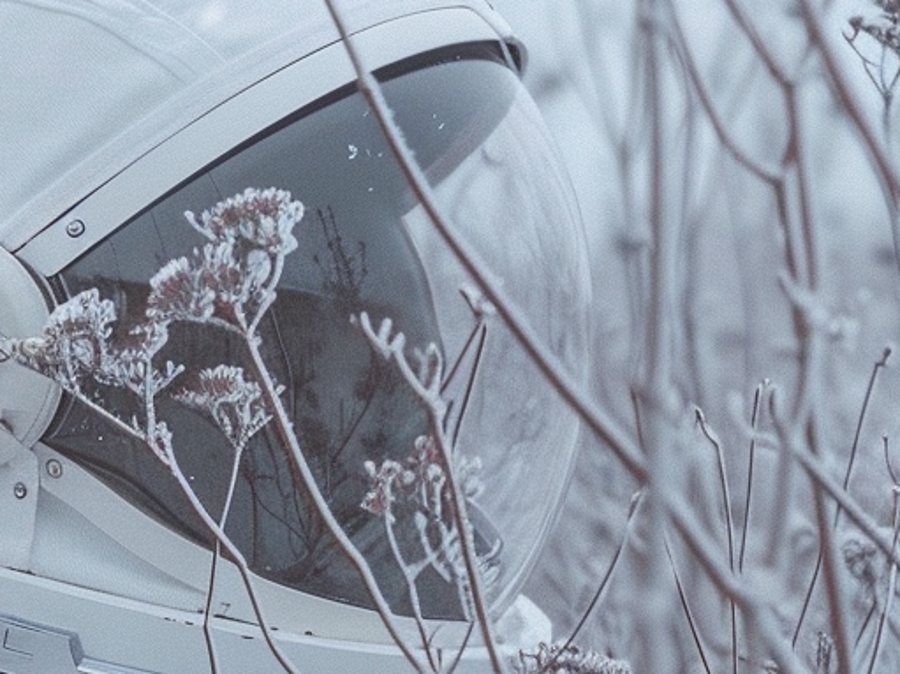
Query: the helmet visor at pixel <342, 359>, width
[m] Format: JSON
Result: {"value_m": 0.22}
